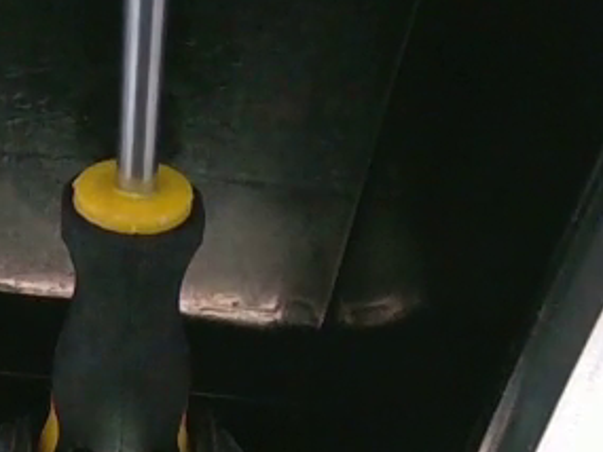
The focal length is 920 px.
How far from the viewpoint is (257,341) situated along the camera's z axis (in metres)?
0.206

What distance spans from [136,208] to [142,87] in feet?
0.051

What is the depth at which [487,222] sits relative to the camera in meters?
0.136

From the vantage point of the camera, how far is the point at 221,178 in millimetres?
188

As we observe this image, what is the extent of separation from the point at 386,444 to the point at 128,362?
5.7 cm

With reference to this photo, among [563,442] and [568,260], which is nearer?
[568,260]

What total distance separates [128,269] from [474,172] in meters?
0.054

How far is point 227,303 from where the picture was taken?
0.664ft

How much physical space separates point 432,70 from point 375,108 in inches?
0.85

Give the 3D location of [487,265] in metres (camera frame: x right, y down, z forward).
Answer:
(0.025, 0.006, 0.134)

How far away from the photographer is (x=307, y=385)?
0.679 ft

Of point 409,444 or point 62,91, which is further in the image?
point 62,91

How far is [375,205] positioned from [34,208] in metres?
0.069

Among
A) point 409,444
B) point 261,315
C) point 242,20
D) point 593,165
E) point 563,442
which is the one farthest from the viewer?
point 563,442

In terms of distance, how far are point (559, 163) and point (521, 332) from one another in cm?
2.1

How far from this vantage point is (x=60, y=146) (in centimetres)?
17.9

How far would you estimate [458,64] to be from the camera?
156 mm

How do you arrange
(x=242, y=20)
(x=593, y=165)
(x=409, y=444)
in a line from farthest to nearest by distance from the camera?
(x=242, y=20) > (x=409, y=444) > (x=593, y=165)

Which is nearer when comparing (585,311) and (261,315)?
(585,311)

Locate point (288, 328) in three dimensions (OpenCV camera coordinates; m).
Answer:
(-0.003, 0.023, 0.207)

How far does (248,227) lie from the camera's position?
194mm

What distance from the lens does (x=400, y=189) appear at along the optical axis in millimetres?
173

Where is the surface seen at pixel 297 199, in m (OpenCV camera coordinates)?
(-0.002, -0.005, 0.193)
